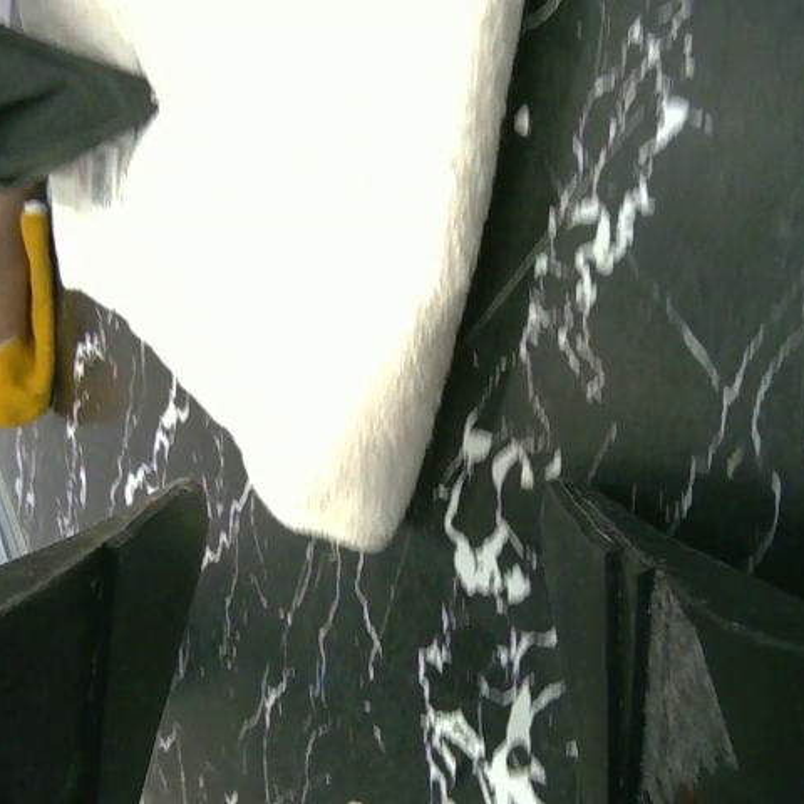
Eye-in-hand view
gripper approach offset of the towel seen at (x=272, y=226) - 4 in
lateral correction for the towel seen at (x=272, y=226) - Left
